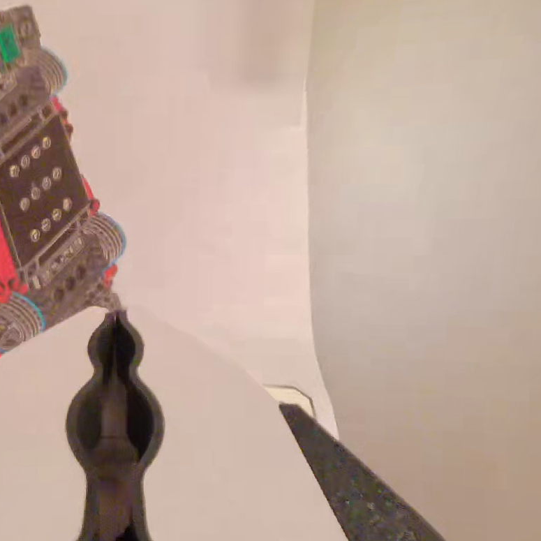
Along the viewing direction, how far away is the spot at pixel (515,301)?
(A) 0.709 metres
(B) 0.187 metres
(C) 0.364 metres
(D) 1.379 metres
B
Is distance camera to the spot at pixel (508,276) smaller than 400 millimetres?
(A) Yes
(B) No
A
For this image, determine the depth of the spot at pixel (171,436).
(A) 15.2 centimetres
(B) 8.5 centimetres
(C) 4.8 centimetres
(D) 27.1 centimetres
B
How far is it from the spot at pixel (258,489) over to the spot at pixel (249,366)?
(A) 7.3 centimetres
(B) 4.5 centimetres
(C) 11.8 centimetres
A
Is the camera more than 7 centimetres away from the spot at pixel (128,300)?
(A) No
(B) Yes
B
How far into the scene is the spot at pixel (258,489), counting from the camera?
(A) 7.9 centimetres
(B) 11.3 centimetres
A
